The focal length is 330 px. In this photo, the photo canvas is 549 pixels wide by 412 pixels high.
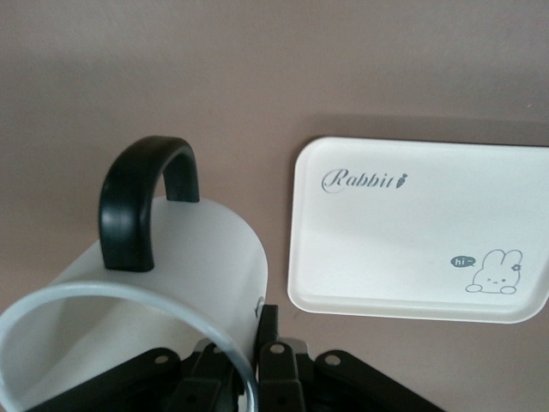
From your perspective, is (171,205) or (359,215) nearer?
(171,205)

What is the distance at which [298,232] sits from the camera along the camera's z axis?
37.4 cm

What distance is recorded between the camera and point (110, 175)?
0.110 m

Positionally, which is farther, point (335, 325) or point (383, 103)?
point (335, 325)

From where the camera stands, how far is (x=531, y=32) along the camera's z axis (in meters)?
0.284

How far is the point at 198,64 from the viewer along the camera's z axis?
30.9cm

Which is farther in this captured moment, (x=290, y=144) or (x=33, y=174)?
(x=33, y=174)

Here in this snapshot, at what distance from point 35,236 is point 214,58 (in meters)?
0.306

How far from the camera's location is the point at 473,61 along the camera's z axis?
0.295 m

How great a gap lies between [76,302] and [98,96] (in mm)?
246

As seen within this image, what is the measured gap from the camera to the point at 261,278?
161 millimetres

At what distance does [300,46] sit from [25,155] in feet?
1.022

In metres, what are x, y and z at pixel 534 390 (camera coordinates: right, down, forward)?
(0.367, 0.258, 0.472)

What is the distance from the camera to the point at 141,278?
4.37 inches

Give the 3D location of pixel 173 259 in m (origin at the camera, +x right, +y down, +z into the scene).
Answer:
(-0.039, 0.019, 0.124)

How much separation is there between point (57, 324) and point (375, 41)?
30.9 cm

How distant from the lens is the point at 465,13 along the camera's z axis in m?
0.280

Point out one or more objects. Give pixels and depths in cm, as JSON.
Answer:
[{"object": "cup", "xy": [163, 291], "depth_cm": 10.9}]
